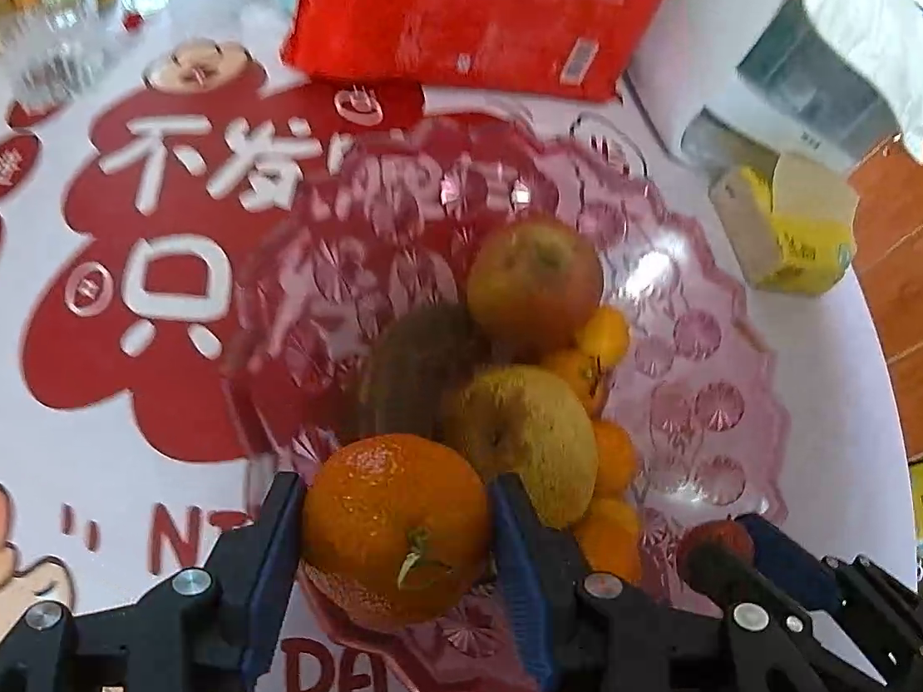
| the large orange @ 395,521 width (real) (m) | 0.039 |
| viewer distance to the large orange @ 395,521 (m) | 0.097 |
